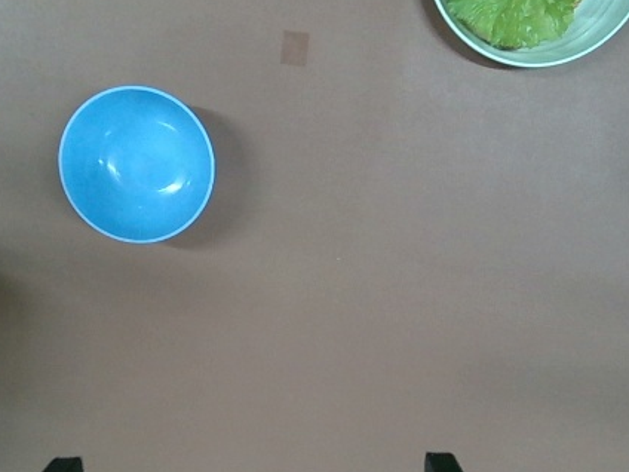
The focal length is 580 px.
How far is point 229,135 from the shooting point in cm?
54.4

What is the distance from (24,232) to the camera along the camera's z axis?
0.556 meters

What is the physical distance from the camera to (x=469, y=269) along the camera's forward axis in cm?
57.3

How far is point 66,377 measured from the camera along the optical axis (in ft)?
1.915

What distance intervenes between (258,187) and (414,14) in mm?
213

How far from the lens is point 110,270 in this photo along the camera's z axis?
1.854ft

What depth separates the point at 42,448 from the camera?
59.7 cm

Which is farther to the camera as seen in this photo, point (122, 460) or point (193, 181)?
point (122, 460)

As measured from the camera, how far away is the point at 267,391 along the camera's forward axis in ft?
1.939

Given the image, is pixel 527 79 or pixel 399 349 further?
pixel 399 349

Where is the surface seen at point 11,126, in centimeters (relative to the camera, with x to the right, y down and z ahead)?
(-28.9, -10.4, 53.7)

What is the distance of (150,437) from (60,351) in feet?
0.429

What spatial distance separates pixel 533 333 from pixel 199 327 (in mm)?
338

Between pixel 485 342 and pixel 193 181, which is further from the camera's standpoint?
pixel 485 342

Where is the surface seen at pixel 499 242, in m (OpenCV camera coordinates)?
(0.180, 0.007, 0.569)

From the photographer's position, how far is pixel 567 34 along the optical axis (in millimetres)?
521

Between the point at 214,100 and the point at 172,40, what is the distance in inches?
2.55

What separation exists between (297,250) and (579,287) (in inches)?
11.15

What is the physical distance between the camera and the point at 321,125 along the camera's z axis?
544 millimetres

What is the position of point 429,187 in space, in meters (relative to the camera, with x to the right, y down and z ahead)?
(0.110, -0.046, 0.557)

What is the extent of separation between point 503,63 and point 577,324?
0.269m
